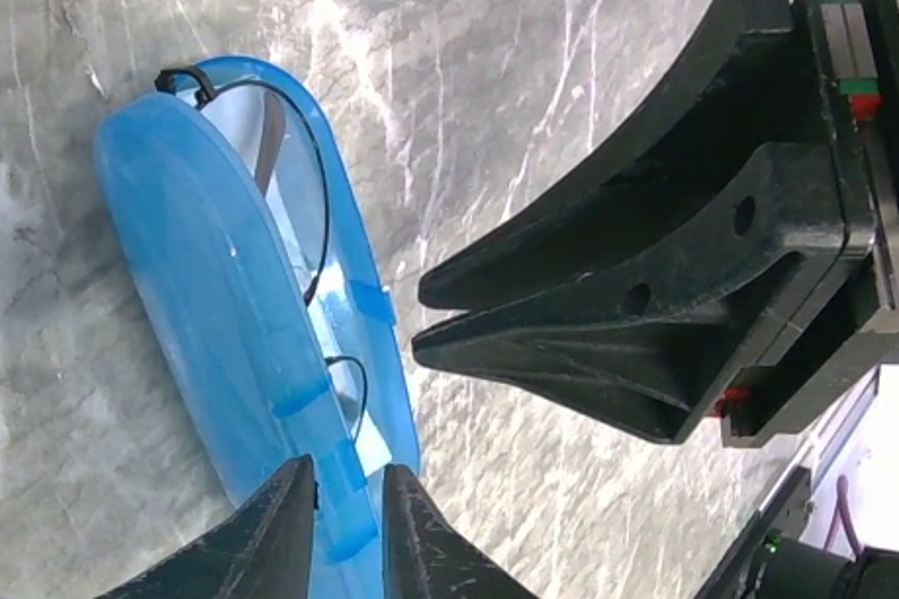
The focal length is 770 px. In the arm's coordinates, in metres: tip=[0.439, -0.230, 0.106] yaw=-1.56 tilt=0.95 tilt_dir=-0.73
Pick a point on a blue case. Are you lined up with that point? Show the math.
Blue case: at (220, 247)
Where the gripper would land if lowered vertically: (238, 436)
Gap right in the image ≈ -0.008 m
Gap up in the image ≈ 0.043 m
Image right, in the arm's axes = (cos(yaw), sin(yaw)) = (cos(-1.56), sin(-1.56)) = (0.011, -1.000)
Image up, in the arm's axes = (-sin(yaw), cos(yaw)) = (1.000, 0.011)
Move = gap right × image right + gap up × image up = -0.008 × (0.011, -1.000) + 0.043 × (1.000, 0.011) = (0.043, 0.008) m
Target = tip + move = (0.439, -0.230) + (0.043, 0.008) = (0.482, -0.222) m
Length of the move = √(0.043² + 0.008²) = 0.044 m
Lined up (within 0.02 m)? 0.044 ≥ 0.02, so no
